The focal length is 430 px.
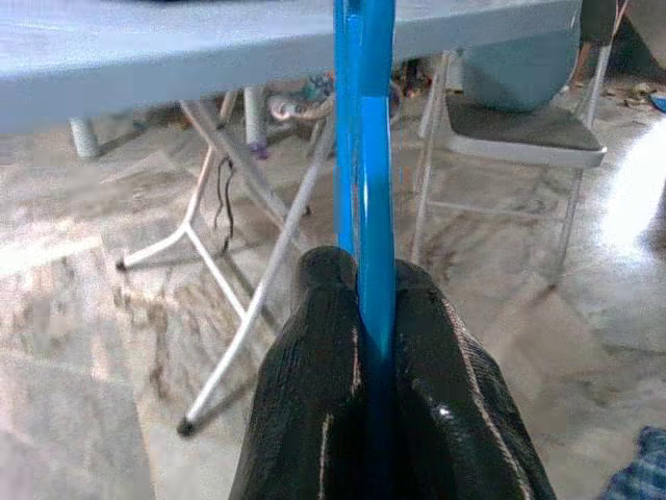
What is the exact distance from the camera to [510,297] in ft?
3.785

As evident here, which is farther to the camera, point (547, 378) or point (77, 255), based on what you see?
point (77, 255)

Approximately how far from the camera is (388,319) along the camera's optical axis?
0.068 metres

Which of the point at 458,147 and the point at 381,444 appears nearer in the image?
the point at 381,444

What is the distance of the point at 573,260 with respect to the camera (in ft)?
4.251

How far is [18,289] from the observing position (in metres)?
1.078

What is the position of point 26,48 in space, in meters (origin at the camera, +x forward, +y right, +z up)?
(0.329, -0.241, 0.157)

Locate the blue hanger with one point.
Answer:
(364,156)

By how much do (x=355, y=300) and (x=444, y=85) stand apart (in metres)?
1.206

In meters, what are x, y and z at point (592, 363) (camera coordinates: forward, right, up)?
(0.999, 0.611, -0.268)

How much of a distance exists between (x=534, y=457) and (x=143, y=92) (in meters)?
0.374

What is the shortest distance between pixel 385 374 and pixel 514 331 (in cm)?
110.4

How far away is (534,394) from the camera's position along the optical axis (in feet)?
3.023

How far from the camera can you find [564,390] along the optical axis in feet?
3.073

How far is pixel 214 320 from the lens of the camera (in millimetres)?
1026

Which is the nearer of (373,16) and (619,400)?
(373,16)

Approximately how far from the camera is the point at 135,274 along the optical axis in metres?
1.130

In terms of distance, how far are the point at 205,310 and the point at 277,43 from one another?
0.795 meters
